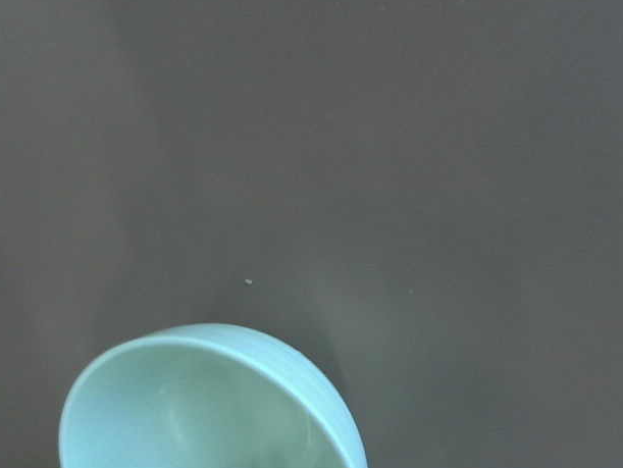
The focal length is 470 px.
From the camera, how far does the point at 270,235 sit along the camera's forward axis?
21.0 centimetres

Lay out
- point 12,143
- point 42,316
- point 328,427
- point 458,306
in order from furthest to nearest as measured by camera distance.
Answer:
1. point 42,316
2. point 12,143
3. point 458,306
4. point 328,427

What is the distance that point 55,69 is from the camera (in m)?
0.225

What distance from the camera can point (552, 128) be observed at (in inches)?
6.55

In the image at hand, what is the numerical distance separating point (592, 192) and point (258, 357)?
0.136 meters

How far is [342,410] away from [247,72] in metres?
0.143

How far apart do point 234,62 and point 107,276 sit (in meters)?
0.127

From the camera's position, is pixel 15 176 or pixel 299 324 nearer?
pixel 299 324

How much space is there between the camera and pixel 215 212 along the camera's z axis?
8.52 inches

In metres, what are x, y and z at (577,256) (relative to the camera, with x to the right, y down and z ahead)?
(0.099, 0.008, 0.173)

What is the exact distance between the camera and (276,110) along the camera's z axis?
197mm

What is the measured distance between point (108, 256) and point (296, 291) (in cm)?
10.1

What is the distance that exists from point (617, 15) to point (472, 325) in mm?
122

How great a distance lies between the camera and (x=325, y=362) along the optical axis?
21.6 cm

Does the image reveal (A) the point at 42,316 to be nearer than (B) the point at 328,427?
No

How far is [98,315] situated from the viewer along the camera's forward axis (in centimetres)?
25.2

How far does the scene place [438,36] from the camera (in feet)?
0.562

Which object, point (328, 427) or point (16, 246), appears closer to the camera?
point (328, 427)

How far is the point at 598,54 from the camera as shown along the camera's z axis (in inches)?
6.18

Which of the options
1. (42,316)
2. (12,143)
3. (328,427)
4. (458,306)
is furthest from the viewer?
(42,316)

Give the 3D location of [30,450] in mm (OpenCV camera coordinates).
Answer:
(-174, 134, 295)

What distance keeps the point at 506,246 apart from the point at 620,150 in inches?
1.99

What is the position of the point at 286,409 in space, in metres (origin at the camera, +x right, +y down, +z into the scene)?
(-0.012, 0.082, 0.223)
